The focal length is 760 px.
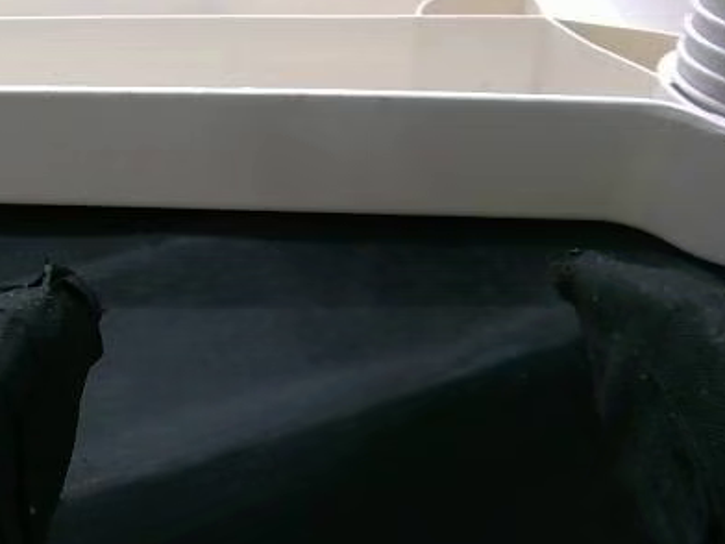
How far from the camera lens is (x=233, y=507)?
0.147 metres

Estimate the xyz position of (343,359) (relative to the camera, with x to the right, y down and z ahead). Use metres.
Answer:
(-0.005, 0.018, 0.161)

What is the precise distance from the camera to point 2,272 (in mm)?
175

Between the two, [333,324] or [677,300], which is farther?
[333,324]

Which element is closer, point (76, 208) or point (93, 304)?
point (93, 304)

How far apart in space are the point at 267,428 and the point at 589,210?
0.302 ft

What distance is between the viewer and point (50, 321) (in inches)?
3.23

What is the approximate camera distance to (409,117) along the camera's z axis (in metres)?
0.168

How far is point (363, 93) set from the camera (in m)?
0.164

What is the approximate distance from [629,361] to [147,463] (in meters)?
0.090

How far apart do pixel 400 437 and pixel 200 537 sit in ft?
0.145

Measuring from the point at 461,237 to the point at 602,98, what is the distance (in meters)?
0.047

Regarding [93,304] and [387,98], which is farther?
[387,98]

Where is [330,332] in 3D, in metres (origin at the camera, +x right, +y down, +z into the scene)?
(-0.008, 0.013, 0.166)

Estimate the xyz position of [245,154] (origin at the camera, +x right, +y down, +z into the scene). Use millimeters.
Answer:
(-28, -28, 175)

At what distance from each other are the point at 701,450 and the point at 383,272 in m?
0.108

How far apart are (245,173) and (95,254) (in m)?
0.042

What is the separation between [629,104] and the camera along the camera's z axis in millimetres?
163

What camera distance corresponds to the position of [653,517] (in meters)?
0.083

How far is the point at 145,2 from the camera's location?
23.7cm

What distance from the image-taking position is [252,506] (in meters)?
0.149
